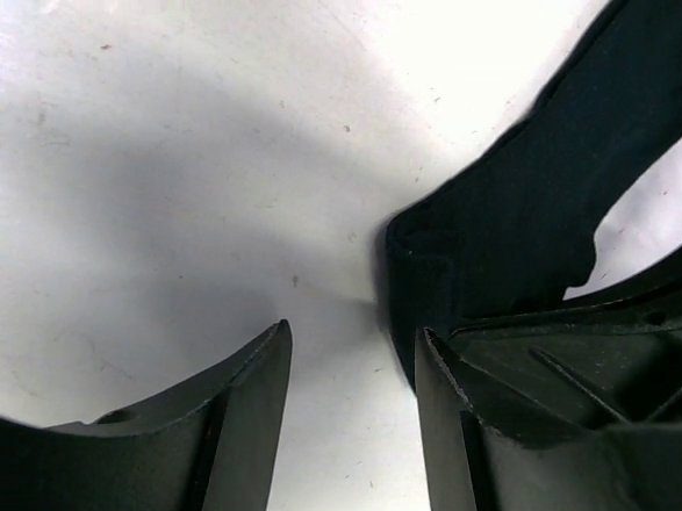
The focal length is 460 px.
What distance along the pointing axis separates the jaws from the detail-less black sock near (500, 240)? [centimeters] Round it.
6
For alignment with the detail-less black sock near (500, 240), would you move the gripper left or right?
right
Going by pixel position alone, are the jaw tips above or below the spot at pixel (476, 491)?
above
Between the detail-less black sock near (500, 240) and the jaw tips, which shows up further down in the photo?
the jaw tips
